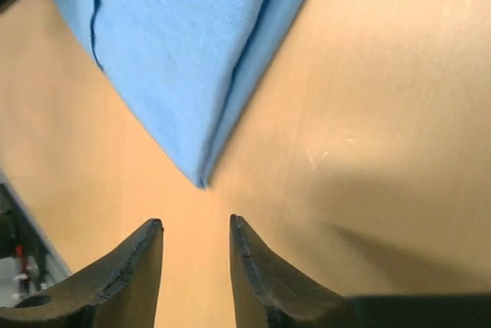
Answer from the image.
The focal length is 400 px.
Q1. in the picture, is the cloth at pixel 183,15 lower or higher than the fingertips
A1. higher

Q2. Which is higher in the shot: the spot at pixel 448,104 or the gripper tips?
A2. the spot at pixel 448,104

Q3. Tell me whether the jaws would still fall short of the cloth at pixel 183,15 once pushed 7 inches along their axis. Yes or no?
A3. no

